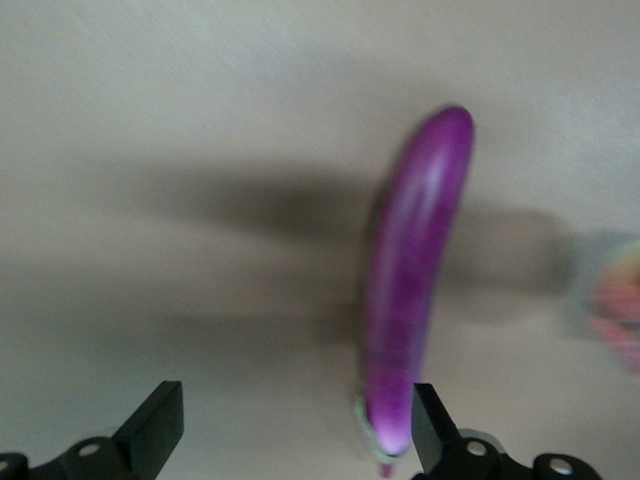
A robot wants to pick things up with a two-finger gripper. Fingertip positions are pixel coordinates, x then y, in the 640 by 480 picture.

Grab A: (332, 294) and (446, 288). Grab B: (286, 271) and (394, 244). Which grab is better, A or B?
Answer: A

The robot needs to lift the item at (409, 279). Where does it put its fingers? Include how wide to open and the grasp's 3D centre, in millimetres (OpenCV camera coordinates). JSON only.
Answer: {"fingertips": [[343, 307], [436, 308]], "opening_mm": 61, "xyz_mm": [42, 39, 240]}

